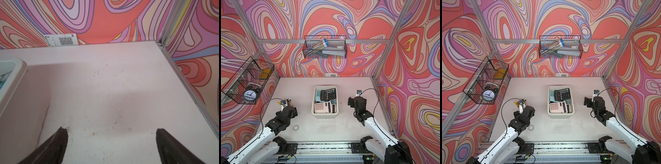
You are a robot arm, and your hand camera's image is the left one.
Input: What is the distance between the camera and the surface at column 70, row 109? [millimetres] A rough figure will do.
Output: 279 millimetres
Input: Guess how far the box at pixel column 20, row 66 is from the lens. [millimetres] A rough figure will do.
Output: 177 millimetres
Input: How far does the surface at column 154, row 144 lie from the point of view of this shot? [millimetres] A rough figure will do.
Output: 221 millimetres
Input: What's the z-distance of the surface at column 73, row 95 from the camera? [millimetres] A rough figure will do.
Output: 306 millimetres
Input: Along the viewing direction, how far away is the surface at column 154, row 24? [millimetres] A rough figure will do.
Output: 456 millimetres
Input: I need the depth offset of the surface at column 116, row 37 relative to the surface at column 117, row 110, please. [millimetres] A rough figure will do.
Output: 222 millimetres
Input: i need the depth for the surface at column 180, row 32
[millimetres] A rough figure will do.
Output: 403 millimetres
